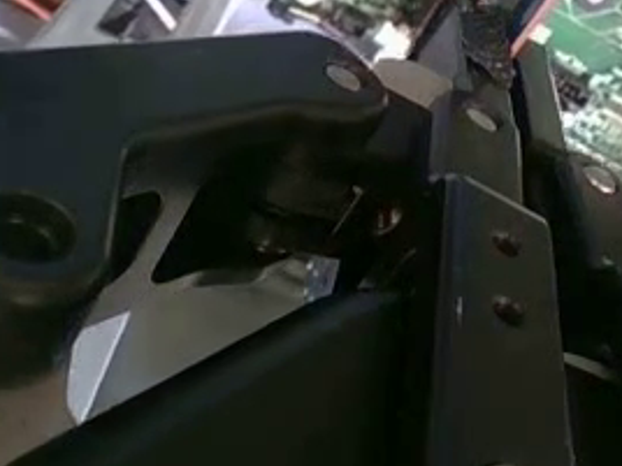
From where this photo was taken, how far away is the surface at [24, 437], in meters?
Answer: 0.07 m
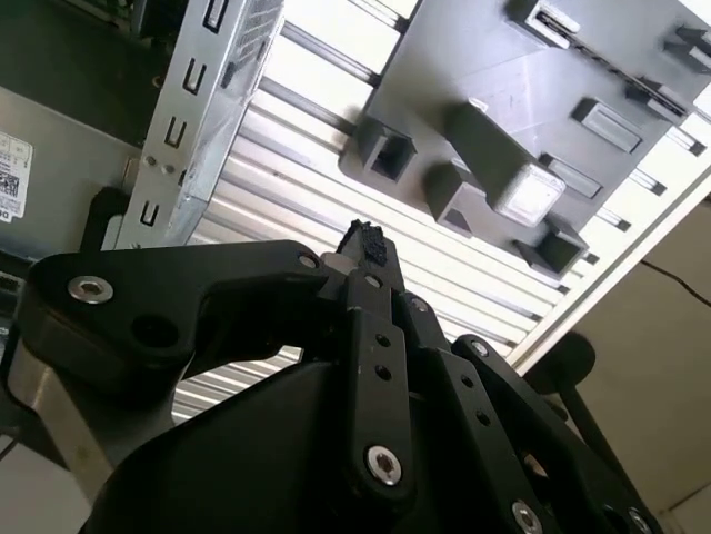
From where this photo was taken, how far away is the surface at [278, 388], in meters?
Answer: 0.08 m
